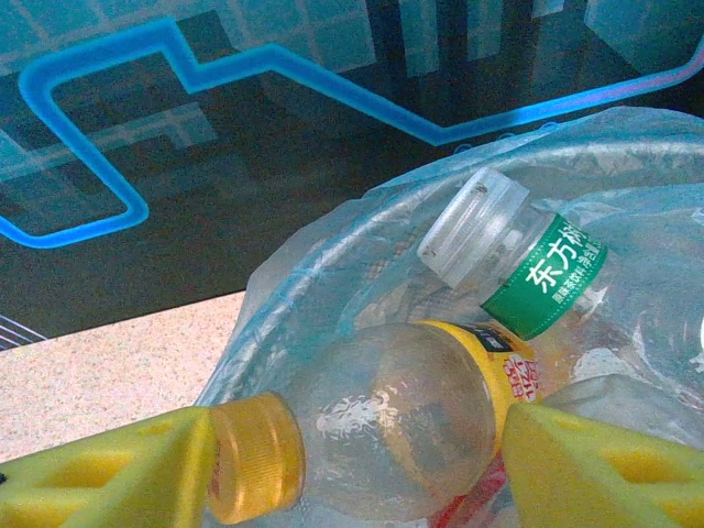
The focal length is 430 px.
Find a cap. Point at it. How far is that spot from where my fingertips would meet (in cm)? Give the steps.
Where the fingertips would meet: pixel (360, 428), depth ≈ 9.3 cm
Cap: pixel (487, 202), depth ≈ 13.5 cm
Forward = object depth - fingertip depth = 13.5 - 9.3 = 4.2 cm
Right of the fingertips ≈ 4.1 cm
Down from the fingertips ≈ -5.5 cm
Straight-line distance = sqrt(forward^2 + right^2 + down^2) = sqrt(4.2^2 + 4.1^2 + (-5.5)^2) = 8.0 cm
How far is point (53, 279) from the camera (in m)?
0.437
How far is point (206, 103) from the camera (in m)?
0.303
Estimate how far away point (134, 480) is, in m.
0.062
